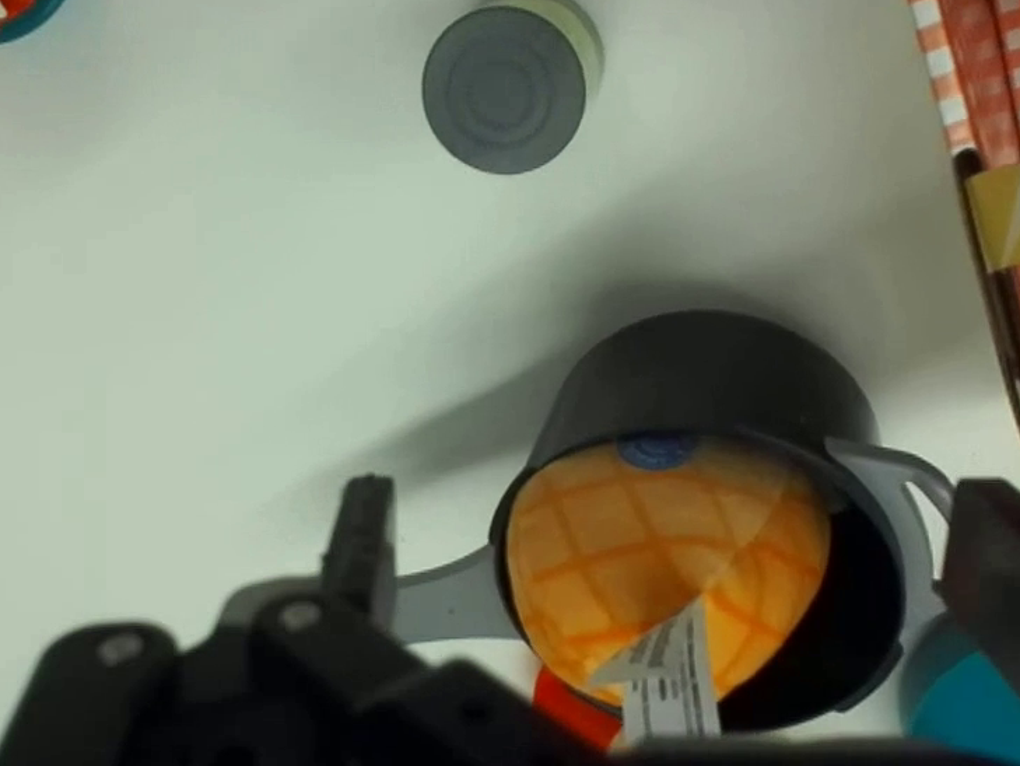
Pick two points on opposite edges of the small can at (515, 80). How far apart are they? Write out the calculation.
Real span ≈ 4.2 cm
Opposite edges: (456, 21), (573, 138)
Span in pixels = √((573 - 456)² + (138 - 21)²) = 165 px
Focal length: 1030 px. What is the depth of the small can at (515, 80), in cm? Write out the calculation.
Depth = focal length × real span / span in pixels = 1030 × 4.2 / 165 = 26.2 cm
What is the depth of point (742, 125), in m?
0.321
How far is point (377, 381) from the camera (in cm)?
38.3
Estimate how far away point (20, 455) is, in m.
0.430
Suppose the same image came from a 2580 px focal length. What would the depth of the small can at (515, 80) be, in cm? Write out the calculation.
Depth = focal length × real span / span in pixels = 2580 × 4.2 / 165 = 65.7 cm
